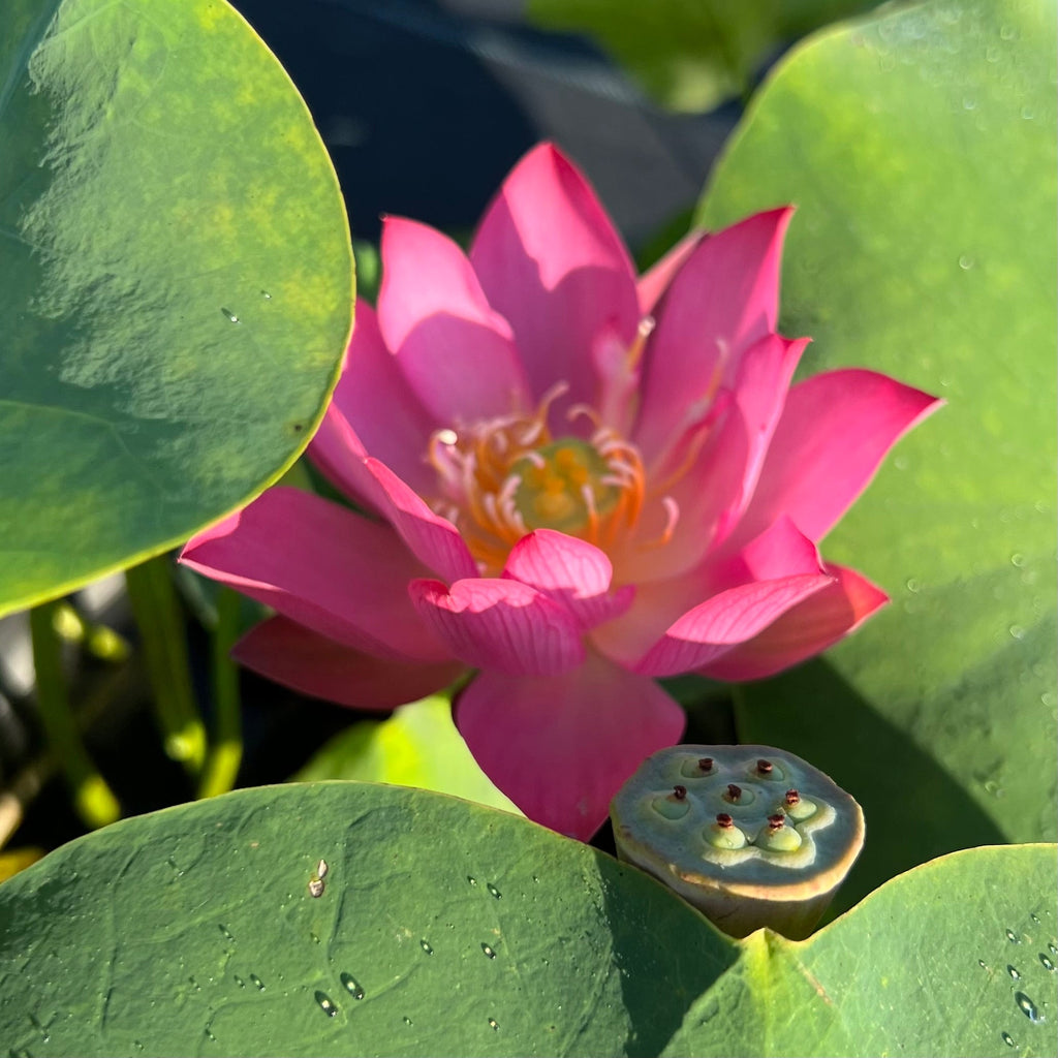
Q1. Work out whether the lotus seed pod or the pink lotus flower is the more distant one. Answer in a sentence.
A1. I'd go with the pink lotus flower.

Q2. How far from the camera would you say the green flower center at (564, 487) is, in mm? Answer in a sentence.
A2. It's roughly 333 mm from the lens.

Q3. How far would I have to move to get from the green stalk at (66, 724) to the pink lotus flower at (563, 493) in a straight line, in mm? Tell me briefly.
A3. Best guess: 110 mm.

Q4. What is the Euclidean distance between the lotus seed pod at (740, 833) and the green flower center at (564, 487), in mm? Tell me briefly.
A4. Estimated: 113 mm.

Q5. How far away does the lotus flower center at (534, 481) sit from the point where this was shot, in mm? Answer in a sentence.
A5. The lotus flower center at (534, 481) sits about 334 mm away.

Q6. Camera distance of the green stalk at (66, 724), in mm? Tell me briefly.
A6. Roughly 335 mm.

